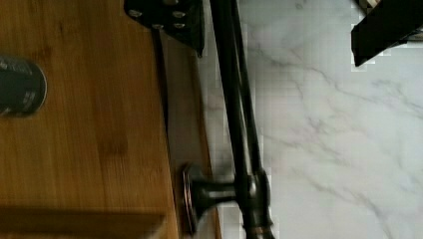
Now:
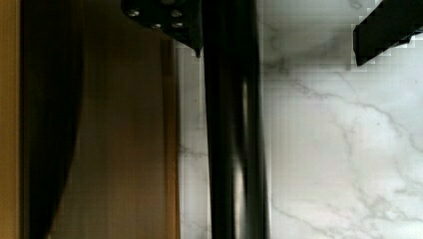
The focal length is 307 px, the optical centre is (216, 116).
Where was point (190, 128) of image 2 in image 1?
[207, 94]
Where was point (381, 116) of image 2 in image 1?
[318, 74]
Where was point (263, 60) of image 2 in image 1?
[248, 47]
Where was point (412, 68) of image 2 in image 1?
[334, 45]
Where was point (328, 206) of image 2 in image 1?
[292, 129]
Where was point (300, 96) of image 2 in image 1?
[272, 67]
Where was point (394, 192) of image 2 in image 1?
[328, 117]
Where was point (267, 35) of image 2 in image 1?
[249, 32]
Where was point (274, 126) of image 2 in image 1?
[258, 87]
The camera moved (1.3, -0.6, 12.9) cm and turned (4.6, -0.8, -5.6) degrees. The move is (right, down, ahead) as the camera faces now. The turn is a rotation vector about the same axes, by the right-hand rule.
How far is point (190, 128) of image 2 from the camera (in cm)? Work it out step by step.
Same point in image 1: (207, 94)
Lens distortion: small
Without the rotation = (207, 94) rotated by (-4.6, 0.8, 5.6) degrees = (212, 118)
Disparity in x = 212 - 190 = 22 px
Pixels from centre = 212 - 216 = -4 px
Depth = (focal length * move right - pixels from centre * move ahead) / disparity = (307 * 1.3 - (-4) * 12.9) / 22 = (399.1 - (-51.6)) / 22 = 450.7 / 22 = 20.5 cm
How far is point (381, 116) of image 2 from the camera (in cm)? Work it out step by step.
Same point in image 1: (318, 74)
Lens distortion: small
Without the rotation = (318, 74) rotated by (-4.6, 0.8, 5.6) degrees = (325, 109)
Disparity in x = 325 - 381 = -56 px
Pixels from centre = 325 - 216 = 109 px
Depth = (focal length * move right - pixels from centre * move ahead) / disparity = (307 * 1.3 - 109 * 12.9) / (-56) = (399.1 - 1406.1) / (-56) = -1007 / (-56) = 18.0 cm
